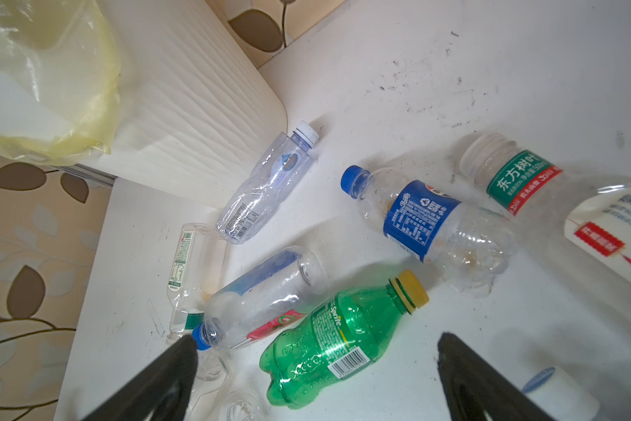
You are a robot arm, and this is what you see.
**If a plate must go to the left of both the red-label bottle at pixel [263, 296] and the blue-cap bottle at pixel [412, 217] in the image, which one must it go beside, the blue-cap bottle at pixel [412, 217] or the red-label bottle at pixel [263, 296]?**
the red-label bottle

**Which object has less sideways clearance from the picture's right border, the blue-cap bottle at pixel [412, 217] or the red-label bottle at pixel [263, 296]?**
the blue-cap bottle

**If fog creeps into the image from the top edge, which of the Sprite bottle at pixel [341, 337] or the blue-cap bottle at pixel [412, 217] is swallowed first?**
the blue-cap bottle

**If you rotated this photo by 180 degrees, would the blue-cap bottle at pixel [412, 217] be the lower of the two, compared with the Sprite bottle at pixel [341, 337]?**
yes

